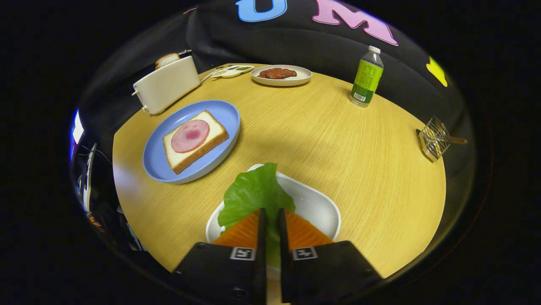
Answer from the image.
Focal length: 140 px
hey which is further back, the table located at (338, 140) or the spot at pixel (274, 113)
The spot at pixel (274, 113) lies farther out.

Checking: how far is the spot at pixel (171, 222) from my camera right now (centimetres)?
The depth is 14.1 centimetres.

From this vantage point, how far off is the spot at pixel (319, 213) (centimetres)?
15.4 centimetres, roughly.

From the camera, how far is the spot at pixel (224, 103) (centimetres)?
24.9 centimetres from the camera.

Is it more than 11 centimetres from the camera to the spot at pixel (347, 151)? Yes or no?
Yes

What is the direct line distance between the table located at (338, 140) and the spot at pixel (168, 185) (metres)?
About 0.310 metres apart.

